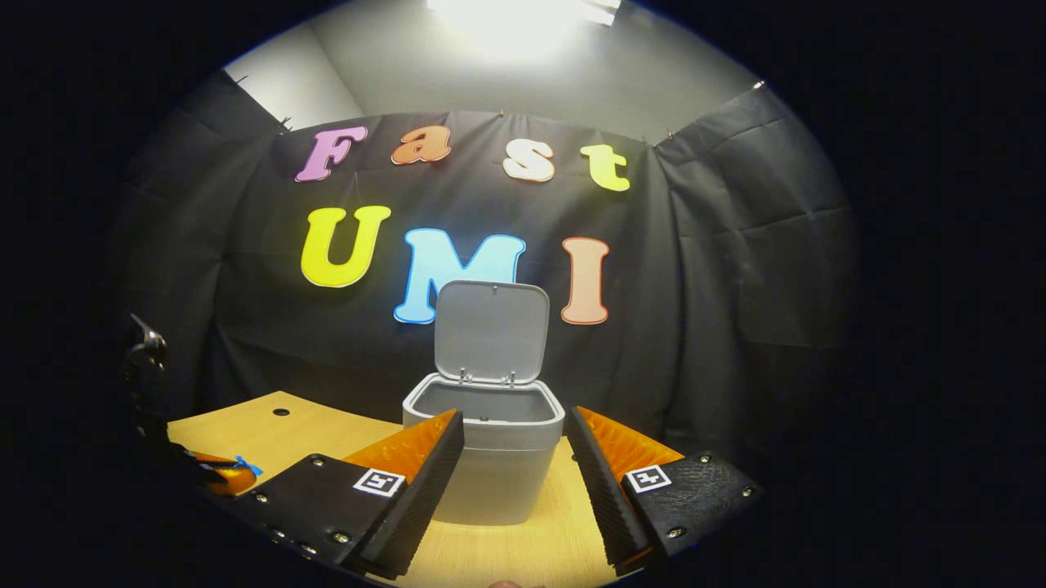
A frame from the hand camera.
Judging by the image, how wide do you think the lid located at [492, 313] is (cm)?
Just about 19.1cm.
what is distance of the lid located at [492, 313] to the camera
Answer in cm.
Looks like 42.9cm.
